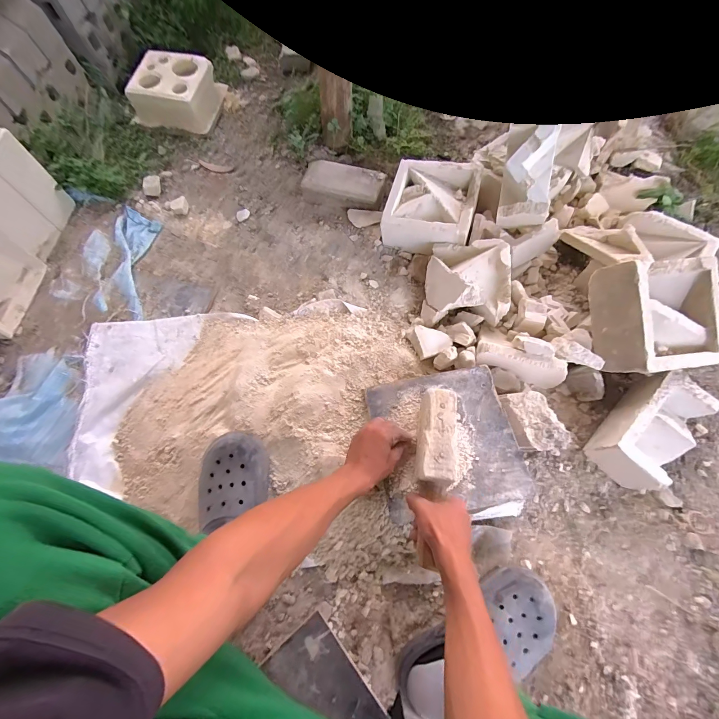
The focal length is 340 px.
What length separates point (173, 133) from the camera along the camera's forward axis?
1.052m

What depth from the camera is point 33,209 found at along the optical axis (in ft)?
2.791

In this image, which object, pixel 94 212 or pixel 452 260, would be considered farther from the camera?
pixel 94 212

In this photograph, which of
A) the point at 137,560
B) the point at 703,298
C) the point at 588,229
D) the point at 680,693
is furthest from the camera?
the point at 588,229

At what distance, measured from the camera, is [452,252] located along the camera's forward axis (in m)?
0.762

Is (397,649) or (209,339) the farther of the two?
(209,339)

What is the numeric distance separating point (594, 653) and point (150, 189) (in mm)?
1399

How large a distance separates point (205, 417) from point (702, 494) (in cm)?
92.5

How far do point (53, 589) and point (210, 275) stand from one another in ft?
2.466

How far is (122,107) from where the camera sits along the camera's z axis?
1.102 metres

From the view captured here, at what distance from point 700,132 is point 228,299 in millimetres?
1299

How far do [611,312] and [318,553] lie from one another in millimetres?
686

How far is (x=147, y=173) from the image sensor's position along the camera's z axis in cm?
98.0

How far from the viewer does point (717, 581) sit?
1.865 feet

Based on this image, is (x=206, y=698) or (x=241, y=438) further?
(x=241, y=438)

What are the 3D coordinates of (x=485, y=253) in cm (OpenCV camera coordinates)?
(27.0, -22.9, 72.6)

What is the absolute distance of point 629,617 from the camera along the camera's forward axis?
55.2 cm

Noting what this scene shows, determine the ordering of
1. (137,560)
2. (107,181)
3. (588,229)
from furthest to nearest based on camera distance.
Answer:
(107,181), (588,229), (137,560)

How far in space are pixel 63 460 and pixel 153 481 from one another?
0.185 meters

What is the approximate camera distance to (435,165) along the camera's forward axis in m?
0.801

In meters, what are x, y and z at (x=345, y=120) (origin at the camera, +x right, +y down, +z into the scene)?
(-0.037, -0.646, 0.914)

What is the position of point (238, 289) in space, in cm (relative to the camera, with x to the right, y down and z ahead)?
(-29.6, -17.1, 82.8)

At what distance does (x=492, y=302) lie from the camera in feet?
2.300
